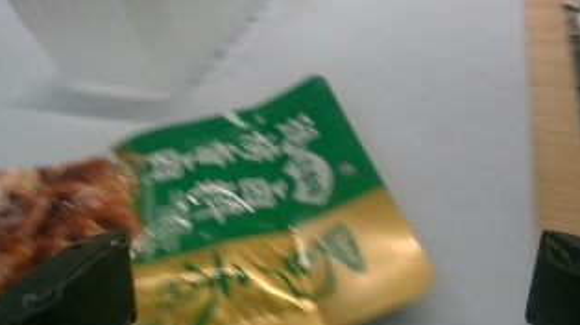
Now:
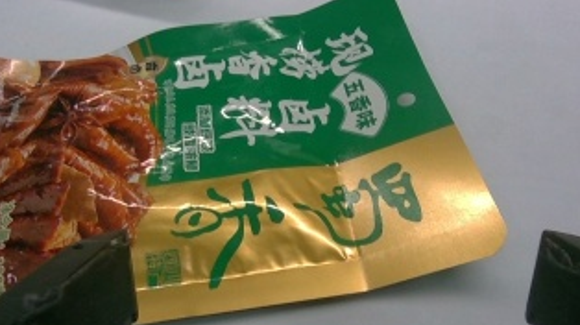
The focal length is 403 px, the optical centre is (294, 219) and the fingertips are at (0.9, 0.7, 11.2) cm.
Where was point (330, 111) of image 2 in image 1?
[284, 186]
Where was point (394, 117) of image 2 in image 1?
[337, 184]
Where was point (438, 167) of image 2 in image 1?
[375, 222]
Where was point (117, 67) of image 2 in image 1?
[102, 166]
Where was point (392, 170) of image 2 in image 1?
[337, 229]
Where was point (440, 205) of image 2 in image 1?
[379, 255]
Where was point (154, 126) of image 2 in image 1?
[136, 214]
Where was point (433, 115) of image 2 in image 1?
[368, 179]
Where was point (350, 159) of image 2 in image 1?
[302, 224]
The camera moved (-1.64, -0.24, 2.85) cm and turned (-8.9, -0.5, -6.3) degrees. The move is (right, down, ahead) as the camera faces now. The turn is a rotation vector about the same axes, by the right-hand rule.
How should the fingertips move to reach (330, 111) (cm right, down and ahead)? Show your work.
Match in image 1: (284, 186)
Lens distortion: small
Corrected for the turn = (284, 186) rotated by (8.9, 0.5, 6.3) degrees = (295, 121)
Disparity in x = 295 - 330 = -35 px
Pixels from centre = 295 - 294 = 1 px
Depth = (focal length × move right - pixels from centre × move ahead) / disparity = (403 × (-1.64) - 1 × 2.85) / (-35) = (-660.92 - 2.85) / (-35) = -663.77 / (-35) = 19.0 cm
Right of the camera = (x - centre x) × depth / focal length = (330 - 294) × 19.0 / 403 = 1.7 cm
Down from the camera = (y - centre y) × depth / focal length = (111 - 219) × 19.0 / 403 = -5.1 cm
From the fingertips = (right, down, depth) - fingertips = (1.7, -5.1, 19.0) - (0.9, 0.7, 11.2) = (0.8, -5.8, 7.8) cm
Between the fingers? no
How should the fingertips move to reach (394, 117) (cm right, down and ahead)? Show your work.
Match in image 1: (337, 184)
Lens distortion: small
Corrected for the turn = (337, 184) rotated by (8.9, 0.5, 6.3) degrees = (349, 125)
Disparity in x = 349 - 394 = -45 px
Pixels from centre = 349 - 294 = 55 px
Depth = (focal length × move right - pixels from centre × move ahead) / disparity = (403 × (-1.64) - 55 × 2.85) / (-45) = (-660.92 - 156.75) / (-45) = -817.67 / (-45) = 18.2 cm
Right of the camera = (x - centre x) × depth / focal length = (394 - 294) × 18.2 / 403 = 4.5 cm
Down from the camera = (y - centre y) × depth / focal length = (117 - 219) × 18.2 / 403 = -4.6 cm
From the fingertips = (right, down, depth) - fingertips = (4.5, -4.6, 18.2) - (0.9, 0.7, 11.2) = (3.6, -5.3, 7.0) cm
Between the fingers? no
